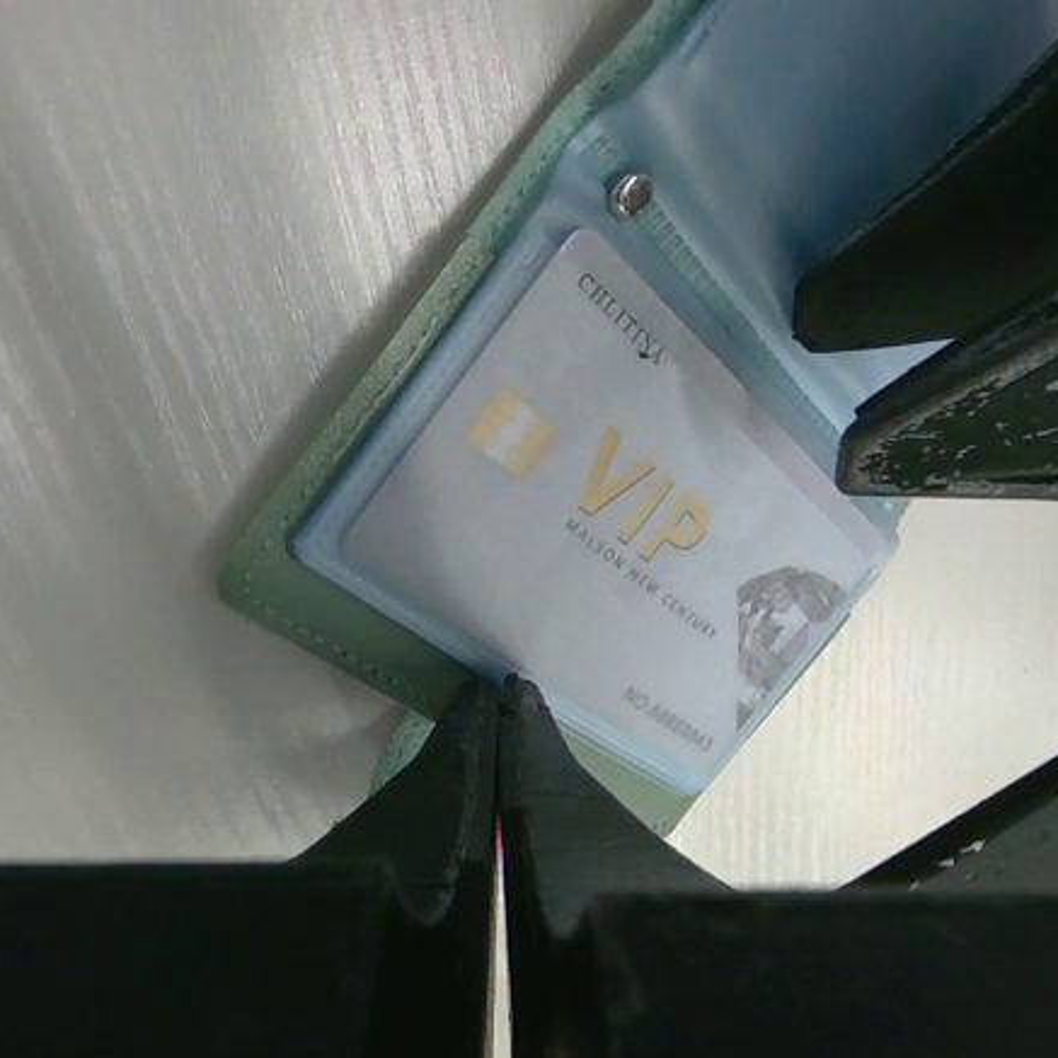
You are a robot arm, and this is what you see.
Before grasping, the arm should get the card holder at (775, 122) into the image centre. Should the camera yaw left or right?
right
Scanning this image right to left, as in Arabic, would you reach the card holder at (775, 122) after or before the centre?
before
